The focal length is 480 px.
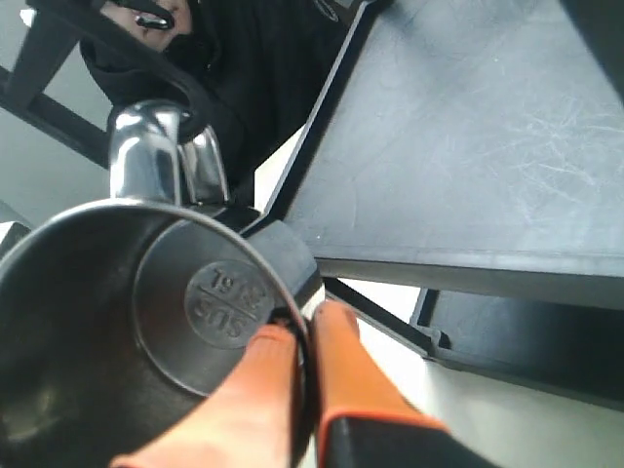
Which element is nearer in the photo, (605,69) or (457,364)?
(605,69)

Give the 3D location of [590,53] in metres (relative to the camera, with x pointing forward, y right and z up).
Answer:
(0.194, 0.112, 0.064)

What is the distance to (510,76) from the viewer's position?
22.2cm

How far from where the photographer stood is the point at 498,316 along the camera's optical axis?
0.33m

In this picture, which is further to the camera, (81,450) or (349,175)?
(349,175)

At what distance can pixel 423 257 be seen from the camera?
198 millimetres

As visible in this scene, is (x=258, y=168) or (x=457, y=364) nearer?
(x=457, y=364)

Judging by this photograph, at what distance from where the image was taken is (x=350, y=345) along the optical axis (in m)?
0.09

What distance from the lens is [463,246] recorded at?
0.621 ft

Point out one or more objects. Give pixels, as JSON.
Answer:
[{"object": "handle", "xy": [161, 157]}, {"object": "hook", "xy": [190, 96]}]

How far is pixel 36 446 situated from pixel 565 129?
0.20 meters

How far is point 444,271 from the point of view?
0.19 meters

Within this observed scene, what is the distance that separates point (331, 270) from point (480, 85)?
118mm

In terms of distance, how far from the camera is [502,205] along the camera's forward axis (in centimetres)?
18.6

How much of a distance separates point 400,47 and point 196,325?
9.43 inches

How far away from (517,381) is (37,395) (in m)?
0.27

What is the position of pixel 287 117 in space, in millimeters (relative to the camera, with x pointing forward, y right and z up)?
(954, -47, 190)

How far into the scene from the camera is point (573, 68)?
0.643ft
